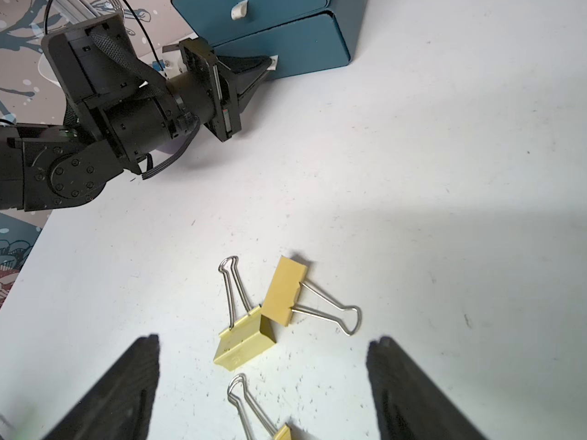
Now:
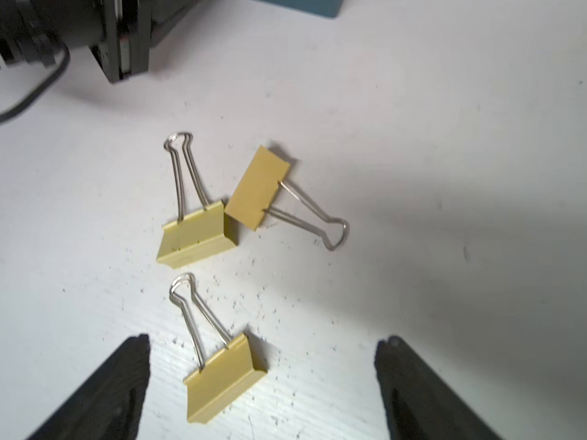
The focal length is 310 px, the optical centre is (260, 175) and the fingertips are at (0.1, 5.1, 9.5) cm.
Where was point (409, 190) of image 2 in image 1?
[405, 271]
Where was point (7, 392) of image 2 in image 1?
out of view
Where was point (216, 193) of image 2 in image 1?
[257, 300]
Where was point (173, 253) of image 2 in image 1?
[224, 353]
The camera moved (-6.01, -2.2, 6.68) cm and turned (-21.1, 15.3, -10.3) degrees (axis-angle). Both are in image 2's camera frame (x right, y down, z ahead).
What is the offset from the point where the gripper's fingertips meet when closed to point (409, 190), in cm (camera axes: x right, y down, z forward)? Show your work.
Same point in image 1: (405, 271)
Lens distortion: small
Corrected for the turn = (405, 271) rotated by (21.1, -15.3, 10.3) degrees = (301, 165)
Parallax in x = 301 - 409 = -108 px
Pixels from centre = 301 - 260 = 41 px
Depth = (focal length * move right - pixels from centre * move ahead) / parallax = (310 * (-6.01) - 41 * 6.68) / (-108) = (-1863.1 - 273.88) / (-108) = -2136.98 / (-108) = 19.8 cm
Right of the camera = (x - centre x) * depth / focal length = (409 - 260) * 19.8 / 310 = 9.5 cm
Down from the camera = (y - centre y) * depth / focal length = (190 - 175) * 19.8 / 310 = 1.0 cm
Offset = (right, down, depth) - fingertips = (9.5, 1.0, 19.8) - (0.1, 5.1, 9.5) = (9.4, -4.1, 10.3) cm
Between the fingers? no
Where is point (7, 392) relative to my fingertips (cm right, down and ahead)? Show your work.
Same point in image 1: out of view, so can't triangulate
Depth by eye: about 23.7 cm
Right of the camera: about -19.5 cm
Down from the camera: about 15.5 cm
Offset = (right, down, depth) - fingertips = (-19.5, 15.5, 23.7) - (0.1, 5.1, 9.5) = (-19.6, 10.4, 14.2) cm
Between the fingers? no
